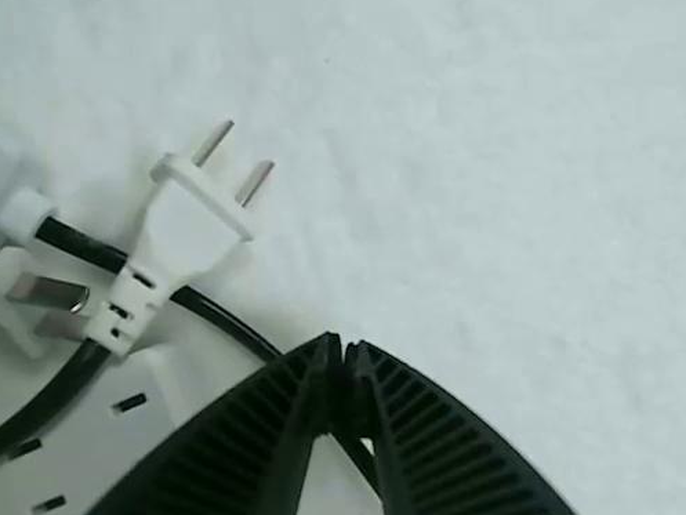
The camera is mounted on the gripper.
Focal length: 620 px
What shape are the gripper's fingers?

They are curved and ribbed, tapering to a narrow tip where they meet.

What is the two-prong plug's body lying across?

It is lying across a black cable.

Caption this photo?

A gripper reaches toward white plugs and black cables on a pale surface.

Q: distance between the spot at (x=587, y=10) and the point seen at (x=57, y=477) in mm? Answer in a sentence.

The actual distance between the spot at (x=587, y=10) and the point seen at (x=57, y=477) is close to 152 mm.

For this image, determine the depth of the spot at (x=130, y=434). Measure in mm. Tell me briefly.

The spot at (x=130, y=434) sits 125 mm from the camera.

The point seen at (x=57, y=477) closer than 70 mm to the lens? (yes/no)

no

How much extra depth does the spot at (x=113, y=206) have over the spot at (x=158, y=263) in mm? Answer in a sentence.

Along the optical axis, the spot at (x=113, y=206) is offset behind the spot at (x=158, y=263) by 20 mm.

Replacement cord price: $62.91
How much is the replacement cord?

The replacement cord costs $62.91.

